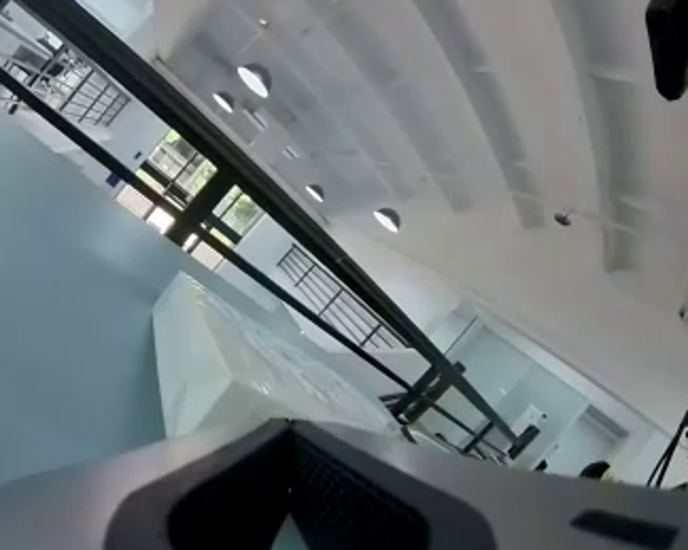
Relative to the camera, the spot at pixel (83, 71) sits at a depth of 342 centimeters.
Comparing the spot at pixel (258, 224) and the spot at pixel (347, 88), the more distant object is the spot at pixel (258, 224).
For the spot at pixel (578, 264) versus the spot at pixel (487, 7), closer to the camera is the spot at pixel (487, 7).
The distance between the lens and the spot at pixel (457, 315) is 529 centimeters.
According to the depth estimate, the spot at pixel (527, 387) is 468 centimeters from the camera.
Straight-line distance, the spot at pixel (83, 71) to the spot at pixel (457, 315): 715 centimeters.
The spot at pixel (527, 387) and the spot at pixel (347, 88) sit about 512 centimeters from each other.
